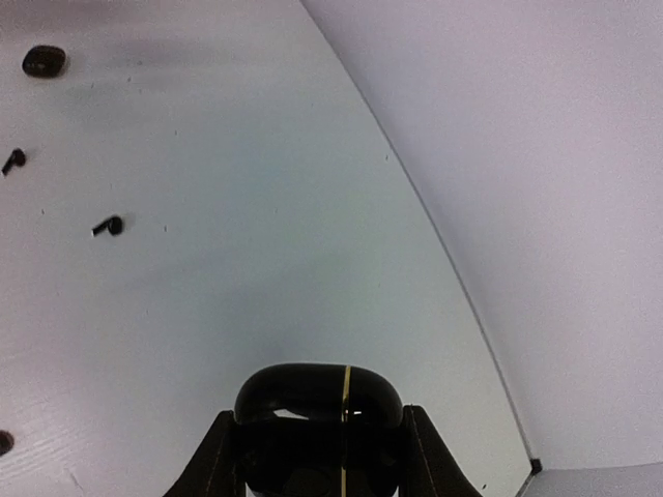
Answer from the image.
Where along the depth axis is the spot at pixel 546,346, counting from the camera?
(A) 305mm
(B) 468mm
(B)
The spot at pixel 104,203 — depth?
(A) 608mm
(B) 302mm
(B)
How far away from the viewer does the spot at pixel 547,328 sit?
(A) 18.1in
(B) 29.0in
(A)
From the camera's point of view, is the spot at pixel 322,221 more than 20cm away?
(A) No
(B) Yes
(B)
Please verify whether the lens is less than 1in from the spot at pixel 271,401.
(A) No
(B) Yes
(A)
